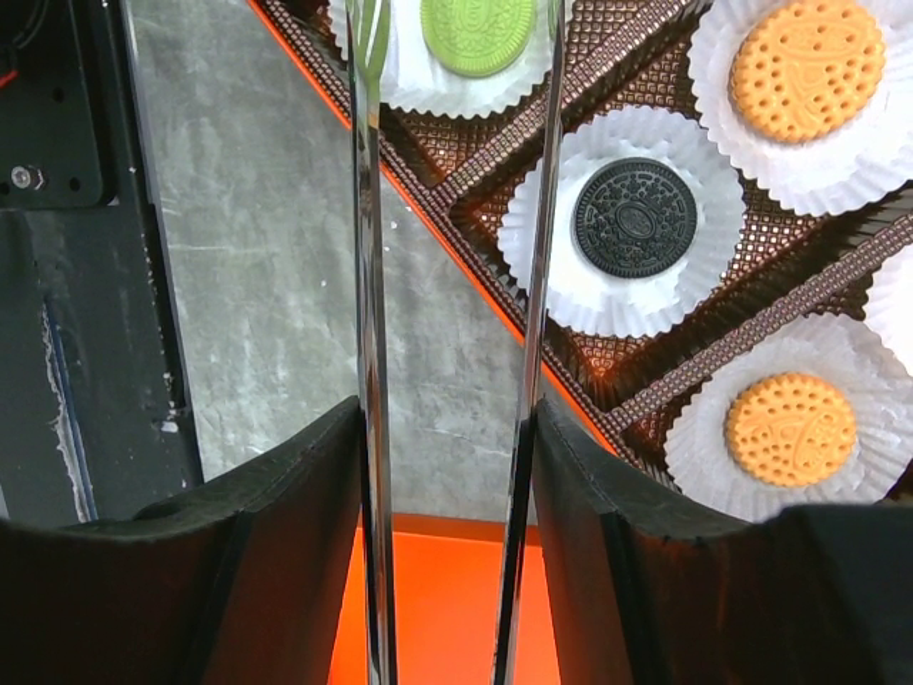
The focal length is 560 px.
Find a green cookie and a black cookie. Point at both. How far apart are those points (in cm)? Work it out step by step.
Green cookie: pixel (477, 36), depth ≈ 21.1 cm
Black cookie: pixel (635, 217), depth ≈ 22.1 cm
Gap across the image ≈ 9.1 cm
Depth gap = 22.1 − 21.1 = 1.0 cm
Distance = √(gap across the image² + depth gap²) = √(9.1² + 1.0²) = 9.2 cm
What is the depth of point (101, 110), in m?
0.260
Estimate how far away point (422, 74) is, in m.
0.222
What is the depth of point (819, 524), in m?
0.032
